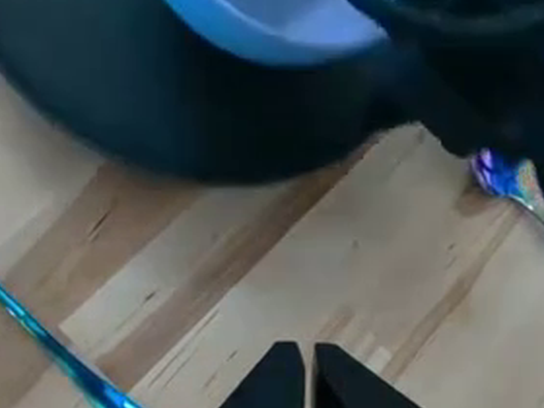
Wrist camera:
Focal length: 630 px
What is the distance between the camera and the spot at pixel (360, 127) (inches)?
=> roughly 14.0 in
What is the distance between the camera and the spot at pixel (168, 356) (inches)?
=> roughly 11.6 in
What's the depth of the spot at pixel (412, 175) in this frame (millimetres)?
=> roughly 368 mm
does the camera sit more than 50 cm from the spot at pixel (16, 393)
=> no
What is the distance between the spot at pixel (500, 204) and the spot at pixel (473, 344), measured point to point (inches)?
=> roughly 3.5 in
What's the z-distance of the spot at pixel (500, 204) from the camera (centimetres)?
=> roughly 38.6 cm
